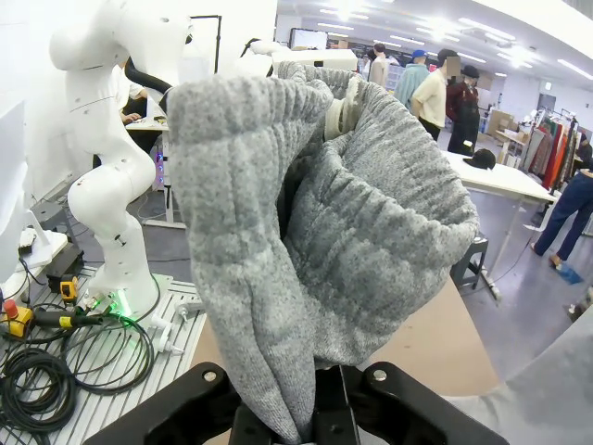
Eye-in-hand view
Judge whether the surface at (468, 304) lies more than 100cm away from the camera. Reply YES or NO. YES.
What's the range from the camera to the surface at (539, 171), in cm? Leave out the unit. 397.8
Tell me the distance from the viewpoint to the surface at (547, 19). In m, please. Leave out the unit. 2.852
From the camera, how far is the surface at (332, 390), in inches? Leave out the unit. 3.5
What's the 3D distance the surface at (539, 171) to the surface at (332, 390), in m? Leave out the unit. 5.348
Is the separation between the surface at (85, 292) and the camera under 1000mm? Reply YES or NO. YES.
